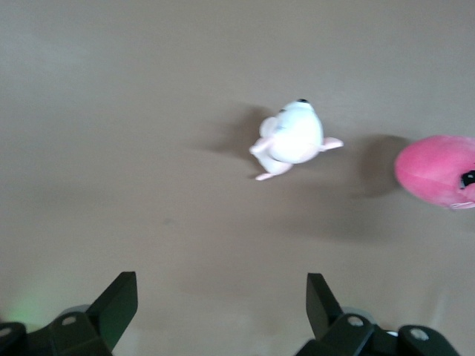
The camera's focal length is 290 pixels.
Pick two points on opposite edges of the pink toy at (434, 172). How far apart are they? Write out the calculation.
True size ≈ 14.8 cm
Endpoints: (434, 136), (434, 204)
Apparent size = 204 − 136 = 68 px
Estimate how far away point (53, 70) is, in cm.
54.1
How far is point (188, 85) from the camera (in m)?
0.59
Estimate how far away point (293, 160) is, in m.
0.51
